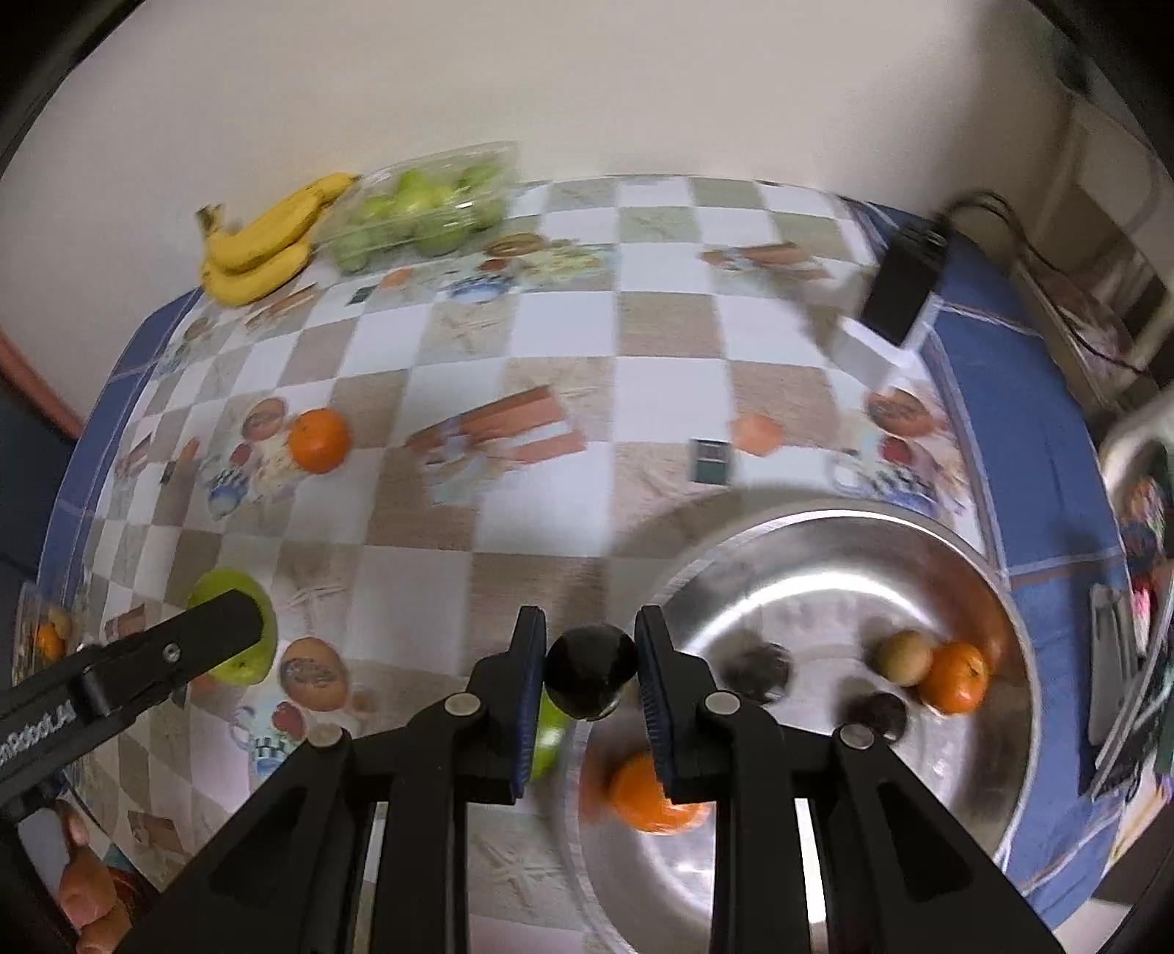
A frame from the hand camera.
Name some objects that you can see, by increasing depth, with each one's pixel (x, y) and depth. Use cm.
- orange fruit: [635, 792]; 14.2 cm
- green fruit: [552, 723]; 15.2 cm
- brown round fruit: [905, 657]; 15.4 cm
- stainless steel bowl: [825, 583]; 18.7 cm
- brown round fruit: [312, 673]; 19.9 cm
- orange fruit: [318, 439]; 22.5 cm
- green fruit: [442, 232]; 30.3 cm
- clear plastic fruit container: [432, 205]; 30.3 cm
- green fruit: [477, 176]; 32.7 cm
- green fruit: [413, 178]; 33.3 cm
- yellow banana: [228, 289]; 34.2 cm

